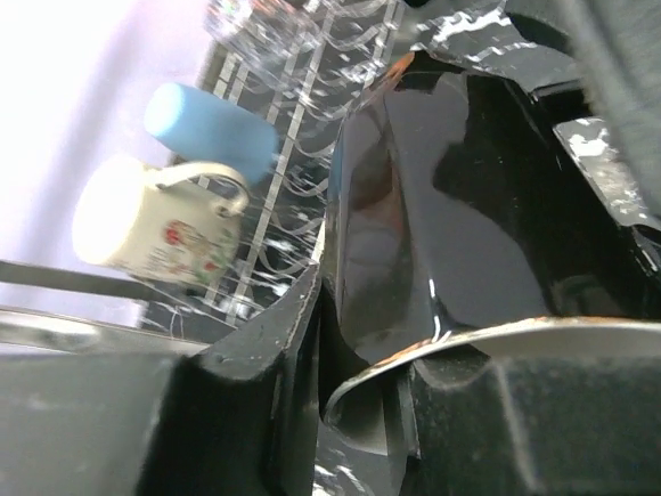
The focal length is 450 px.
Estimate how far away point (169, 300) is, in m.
0.567
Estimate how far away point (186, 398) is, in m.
0.044
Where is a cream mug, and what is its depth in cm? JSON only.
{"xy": [145, 222], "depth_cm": 38.4}
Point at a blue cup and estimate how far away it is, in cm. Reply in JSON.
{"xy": [203, 128], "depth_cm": 40.2}
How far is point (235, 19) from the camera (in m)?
0.413
